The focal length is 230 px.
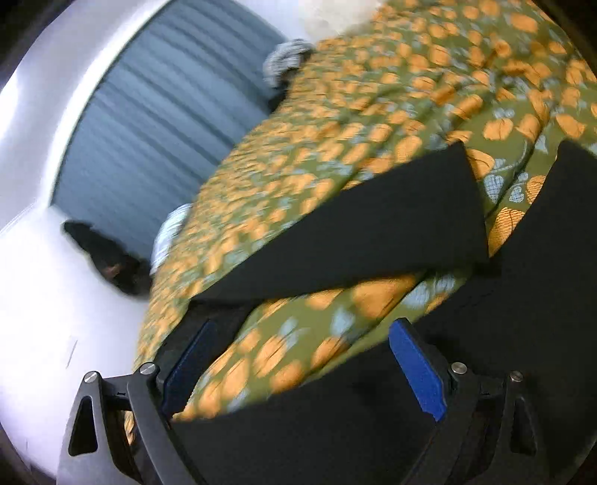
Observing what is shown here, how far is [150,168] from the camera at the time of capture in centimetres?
195.4

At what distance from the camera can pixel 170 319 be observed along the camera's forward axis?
0.50 metres

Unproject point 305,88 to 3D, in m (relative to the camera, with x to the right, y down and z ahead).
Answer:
(0.019, -0.869, 0.964)

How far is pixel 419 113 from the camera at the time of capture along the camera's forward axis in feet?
0.77

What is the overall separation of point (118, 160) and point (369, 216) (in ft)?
9.16

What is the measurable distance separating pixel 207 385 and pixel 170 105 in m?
2.48

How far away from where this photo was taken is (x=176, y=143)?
190.4cm

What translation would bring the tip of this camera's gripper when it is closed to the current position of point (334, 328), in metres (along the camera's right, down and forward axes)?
(0.024, 0.020, 0.045)

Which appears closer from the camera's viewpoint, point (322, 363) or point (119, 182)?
point (322, 363)

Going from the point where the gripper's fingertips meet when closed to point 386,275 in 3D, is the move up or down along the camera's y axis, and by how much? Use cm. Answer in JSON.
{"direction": "up", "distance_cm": 2.2}

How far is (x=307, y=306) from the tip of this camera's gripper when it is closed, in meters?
0.08

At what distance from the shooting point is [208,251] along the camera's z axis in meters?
0.59

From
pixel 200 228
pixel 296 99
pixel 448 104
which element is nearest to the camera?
pixel 448 104

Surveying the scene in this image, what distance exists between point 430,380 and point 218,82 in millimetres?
2436

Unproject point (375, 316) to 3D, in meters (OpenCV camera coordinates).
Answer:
(0.054, 0.044, 0.160)

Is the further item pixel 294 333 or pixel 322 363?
pixel 294 333

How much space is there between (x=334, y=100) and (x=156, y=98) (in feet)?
7.13

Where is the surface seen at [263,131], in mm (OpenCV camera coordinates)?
(-234, -754, 1224)

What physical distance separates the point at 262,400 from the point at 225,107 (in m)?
2.33

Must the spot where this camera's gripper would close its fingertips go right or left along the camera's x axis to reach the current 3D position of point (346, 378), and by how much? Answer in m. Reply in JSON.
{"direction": "right", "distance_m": 0.030}

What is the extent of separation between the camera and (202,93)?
1644 millimetres

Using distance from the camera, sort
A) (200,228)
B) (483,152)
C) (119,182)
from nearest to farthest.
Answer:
(483,152), (200,228), (119,182)

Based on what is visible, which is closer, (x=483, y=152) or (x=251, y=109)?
(x=483, y=152)

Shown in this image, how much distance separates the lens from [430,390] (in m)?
0.06

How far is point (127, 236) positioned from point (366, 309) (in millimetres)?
3074

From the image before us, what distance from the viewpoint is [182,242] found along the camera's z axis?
1.04m

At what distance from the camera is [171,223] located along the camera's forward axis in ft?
4.49
